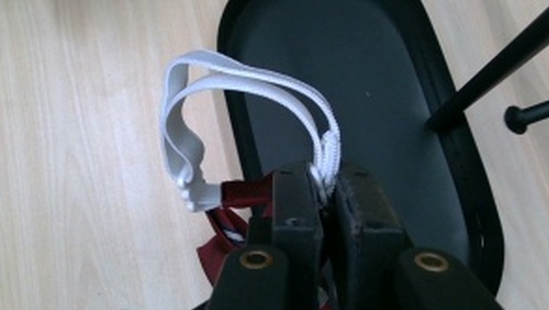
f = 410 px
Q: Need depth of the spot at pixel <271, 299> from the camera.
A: about 61 mm
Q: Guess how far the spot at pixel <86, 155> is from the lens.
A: about 312 mm
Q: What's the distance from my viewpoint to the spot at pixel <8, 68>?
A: about 331 mm
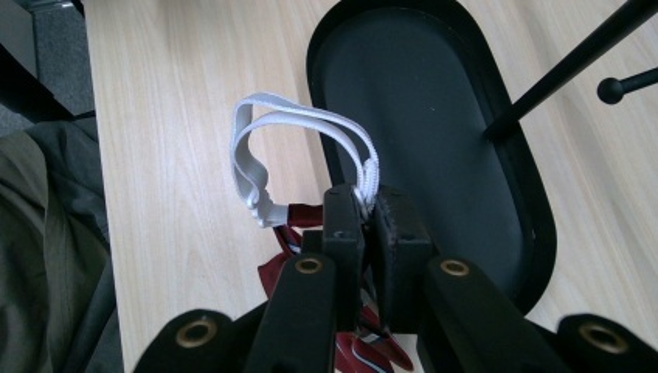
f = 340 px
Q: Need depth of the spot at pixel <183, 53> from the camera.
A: about 327 mm
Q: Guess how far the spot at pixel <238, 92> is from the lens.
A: about 316 mm
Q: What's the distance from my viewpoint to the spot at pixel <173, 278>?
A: about 283 mm
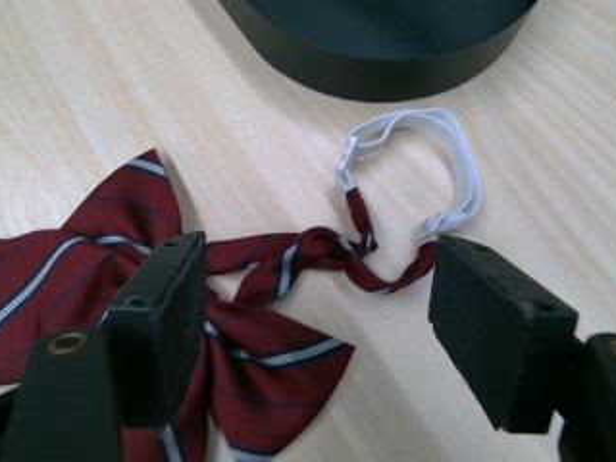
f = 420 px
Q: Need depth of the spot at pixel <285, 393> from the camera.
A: about 153 mm
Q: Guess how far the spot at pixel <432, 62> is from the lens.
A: about 176 mm
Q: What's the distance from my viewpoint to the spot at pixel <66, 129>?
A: about 191 mm
